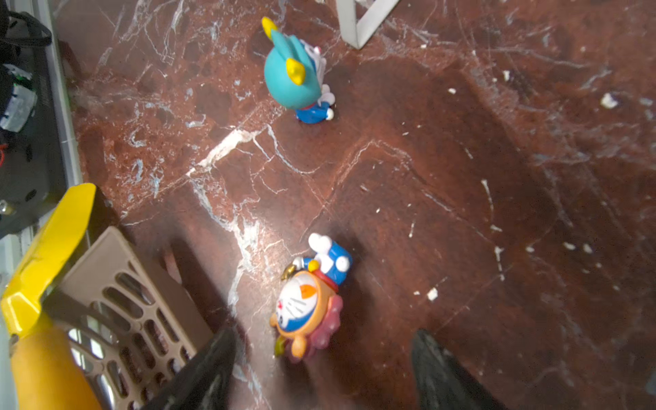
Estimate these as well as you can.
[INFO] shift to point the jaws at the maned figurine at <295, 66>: Left 0.3 inches, then up 3.7 inches.
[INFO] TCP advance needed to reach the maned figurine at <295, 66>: 1.7 inches.
